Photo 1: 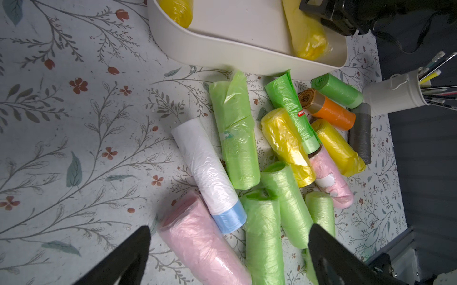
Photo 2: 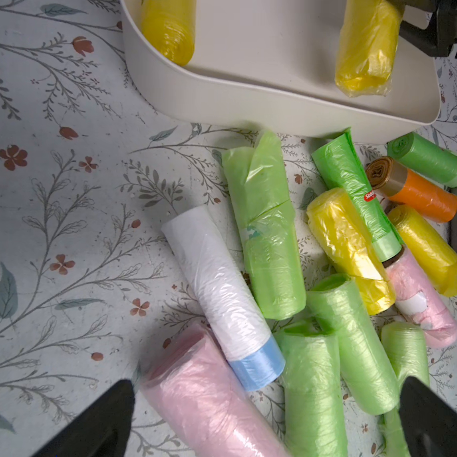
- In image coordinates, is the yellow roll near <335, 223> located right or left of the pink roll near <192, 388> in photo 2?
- Right
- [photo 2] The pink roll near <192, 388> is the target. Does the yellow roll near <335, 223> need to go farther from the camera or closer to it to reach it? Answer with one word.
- Closer
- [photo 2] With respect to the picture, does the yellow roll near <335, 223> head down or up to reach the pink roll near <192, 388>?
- Down
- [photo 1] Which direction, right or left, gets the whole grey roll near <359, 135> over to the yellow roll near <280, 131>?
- Left
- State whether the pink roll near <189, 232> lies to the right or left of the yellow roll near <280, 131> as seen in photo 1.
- Left
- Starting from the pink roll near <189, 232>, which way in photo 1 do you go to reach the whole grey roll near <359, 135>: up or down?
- Up
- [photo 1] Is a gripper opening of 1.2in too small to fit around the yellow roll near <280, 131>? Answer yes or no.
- Yes
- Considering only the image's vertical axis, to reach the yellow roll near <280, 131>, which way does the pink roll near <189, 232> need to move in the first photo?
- Up
